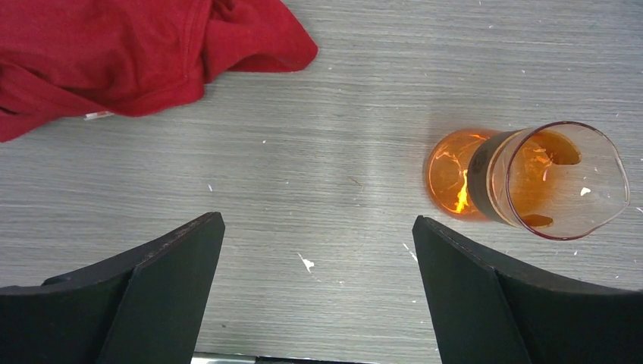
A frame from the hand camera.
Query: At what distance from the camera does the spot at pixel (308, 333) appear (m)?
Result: 0.329 m.
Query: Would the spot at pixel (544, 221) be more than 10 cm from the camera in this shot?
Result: Yes.
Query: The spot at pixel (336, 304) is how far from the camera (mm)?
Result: 328 mm.
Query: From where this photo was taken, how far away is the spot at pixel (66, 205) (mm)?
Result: 320 mm.
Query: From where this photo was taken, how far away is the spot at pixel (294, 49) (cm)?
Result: 28.2 cm.
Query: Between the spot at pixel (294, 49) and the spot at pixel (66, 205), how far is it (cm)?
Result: 26.9 cm.
